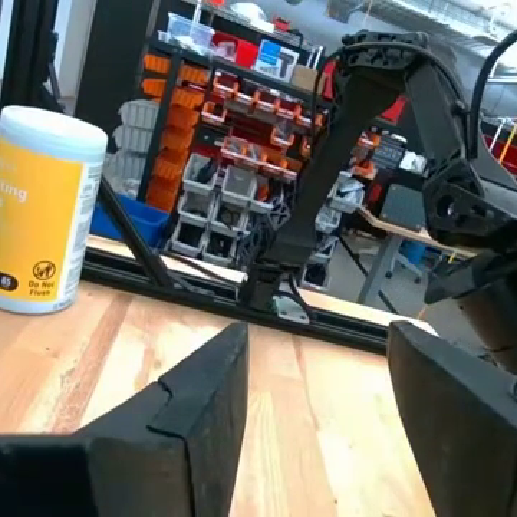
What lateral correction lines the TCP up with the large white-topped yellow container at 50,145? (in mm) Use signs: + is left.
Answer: 231
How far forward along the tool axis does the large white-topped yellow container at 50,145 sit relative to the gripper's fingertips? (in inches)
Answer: 14.7
